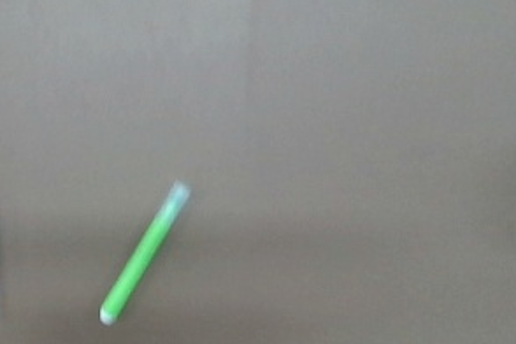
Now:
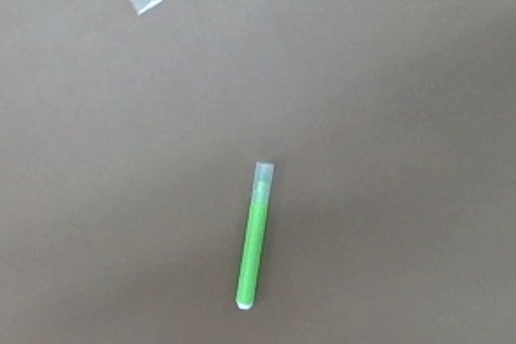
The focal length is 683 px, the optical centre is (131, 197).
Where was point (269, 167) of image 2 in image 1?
[185, 192]
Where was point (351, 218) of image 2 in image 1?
[242, 273]
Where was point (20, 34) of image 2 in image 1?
out of view
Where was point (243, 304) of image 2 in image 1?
[106, 316]
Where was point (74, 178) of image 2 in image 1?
out of view
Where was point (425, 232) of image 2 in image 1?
[304, 315]
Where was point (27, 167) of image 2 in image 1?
out of view
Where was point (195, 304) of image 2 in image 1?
[61, 294]
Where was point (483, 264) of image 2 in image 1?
out of view
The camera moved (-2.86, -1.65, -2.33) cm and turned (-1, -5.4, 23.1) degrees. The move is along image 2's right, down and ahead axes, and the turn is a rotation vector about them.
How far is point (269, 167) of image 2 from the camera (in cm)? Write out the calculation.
Same point in image 1: (185, 192)
Lens distortion: small
With the camera's turn undone = (185, 192) rotated by (1, 5.4, -23.1) degrees = (240, 146)
Disparity in x = 240 - 269 = -29 px
Pixels from centre = 240 - 131 = 109 px
Depth = (focal length * move right - pixels from centre * move ahead) / disparity = (683 * (-2.86) - 109 * (-2.33)) / (-29) = (-1953.38 - (-253.97)) / (-29) = -1699.41 / (-29) = 58.6 cm
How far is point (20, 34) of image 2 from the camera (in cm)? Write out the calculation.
Same point in image 1: out of view, so can't triangulate
Depth: about 57.5 cm
